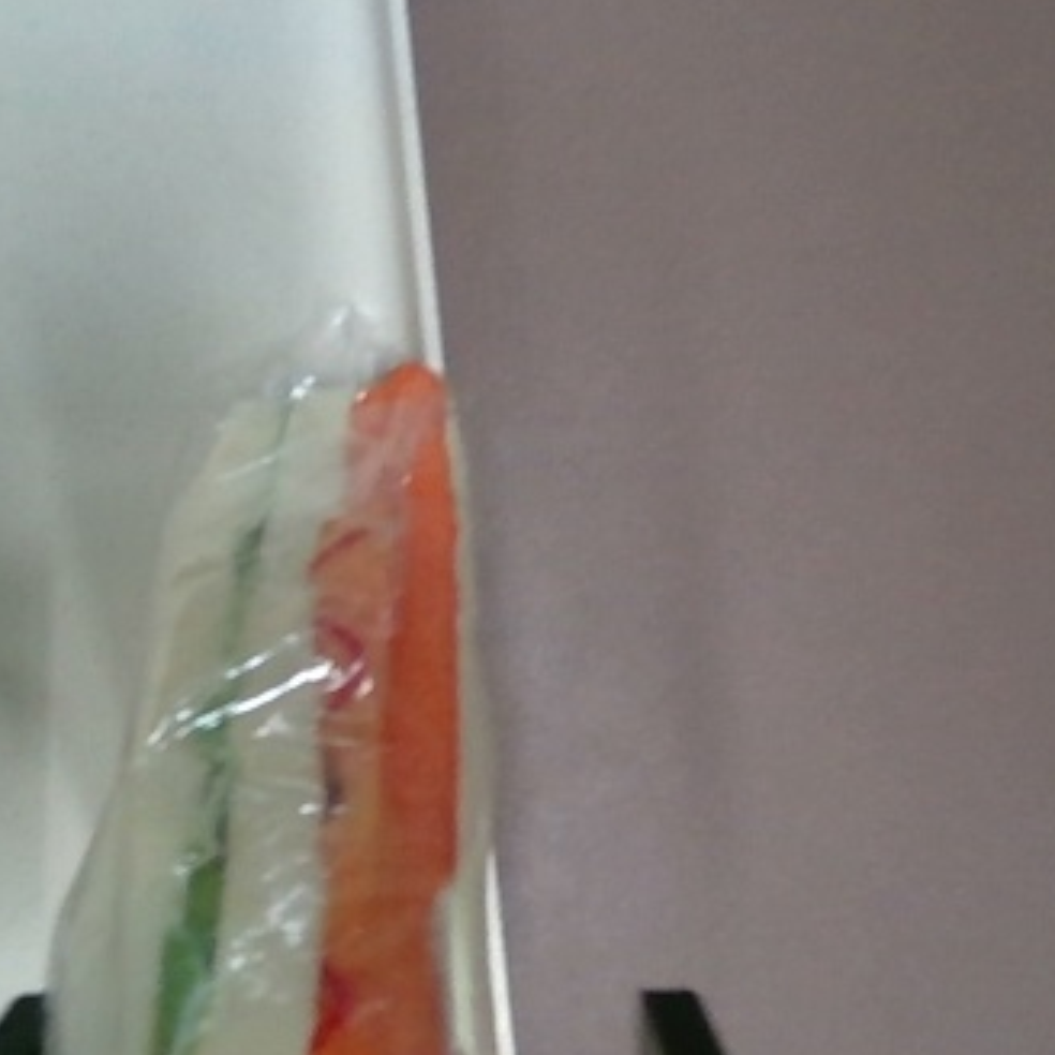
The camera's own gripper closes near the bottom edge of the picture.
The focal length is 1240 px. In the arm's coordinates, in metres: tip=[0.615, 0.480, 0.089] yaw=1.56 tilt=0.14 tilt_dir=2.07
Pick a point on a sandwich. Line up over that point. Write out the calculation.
Sandwich: at (307, 821)
Going straight down, the gripper lands at: (367, 1026)
Error right in the image ≈ -0.007 m
Error up in the image ≈ 0.028 m
Image right, in the arm's axes = (cos(yaw), sin(yaw)) = (cos(1.56), sin(1.56)) = (0.011, 1.000)
Image up, in the arm's axes = (-sin(yaw), cos(yaw)) = (-1.000, 0.011)
Move = error right · image right + error up · image up = -0.007 · (0.011, 1.000) + 0.028 · (-1.000, 0.011) = (-0.028, -0.007) m
Goal = tip + move = (0.615, 0.480) + (-0.028, -0.007) = (0.587, 0.473) m
Length of the move = √((-0.028)² + (-0.007)²) = 0.029 m
Lined up before moving (within 0.02 m)? 0.029 ≥ 0.02, so no
